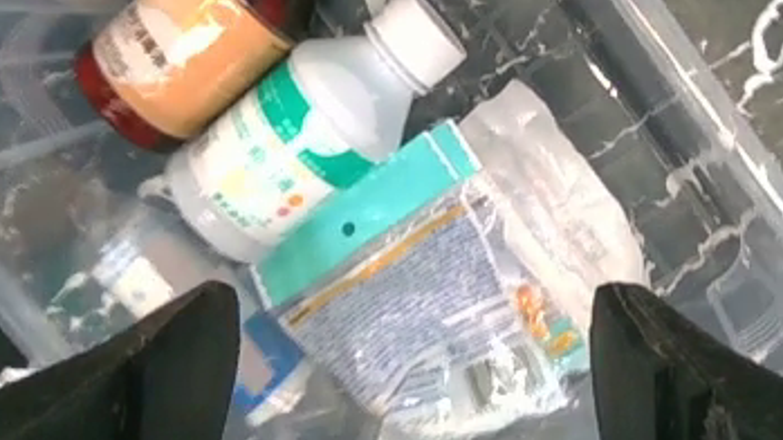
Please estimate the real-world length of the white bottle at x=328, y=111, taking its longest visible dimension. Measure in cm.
10.1 centimetres
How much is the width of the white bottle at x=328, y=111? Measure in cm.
4.2 centimetres
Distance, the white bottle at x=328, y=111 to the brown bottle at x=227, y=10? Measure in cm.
4.2 centimetres
